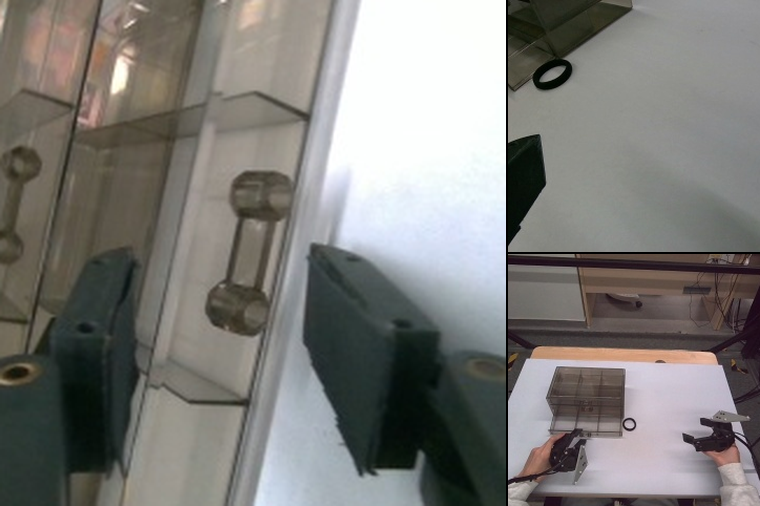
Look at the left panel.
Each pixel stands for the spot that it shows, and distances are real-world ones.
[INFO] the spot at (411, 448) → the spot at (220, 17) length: 147 mm
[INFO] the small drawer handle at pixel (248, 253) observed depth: 113 mm
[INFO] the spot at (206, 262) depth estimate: 152 mm
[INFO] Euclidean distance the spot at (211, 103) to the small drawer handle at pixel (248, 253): 72 mm
